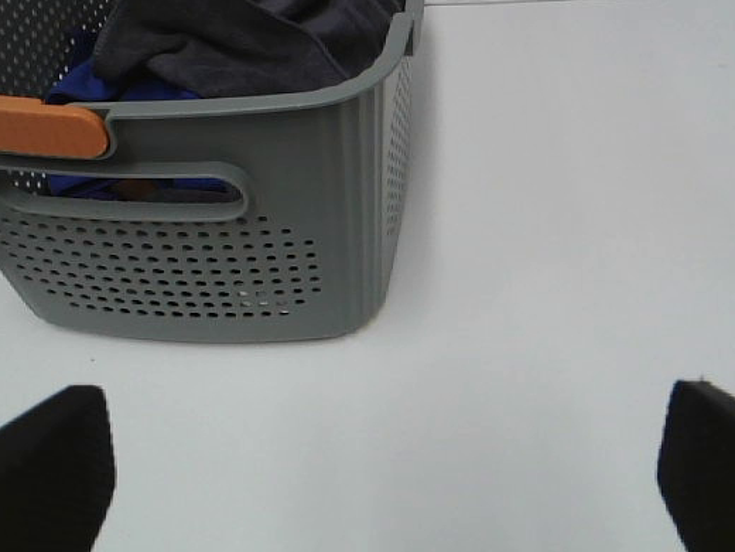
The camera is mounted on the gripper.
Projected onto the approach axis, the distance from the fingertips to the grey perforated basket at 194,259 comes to 23.8 centimeters.
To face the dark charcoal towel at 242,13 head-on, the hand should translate 9.1 centimeters to the left and 5.3 centimeters up.
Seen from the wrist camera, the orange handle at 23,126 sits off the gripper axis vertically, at 1.7 centimeters up.
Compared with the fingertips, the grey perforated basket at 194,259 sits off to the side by 9.7 centimeters to the left.
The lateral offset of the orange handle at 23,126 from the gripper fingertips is 14.7 centimeters to the left.
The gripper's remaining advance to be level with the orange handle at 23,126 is 18.9 centimeters.
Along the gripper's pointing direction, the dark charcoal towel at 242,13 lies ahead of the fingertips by 39.4 centimeters.
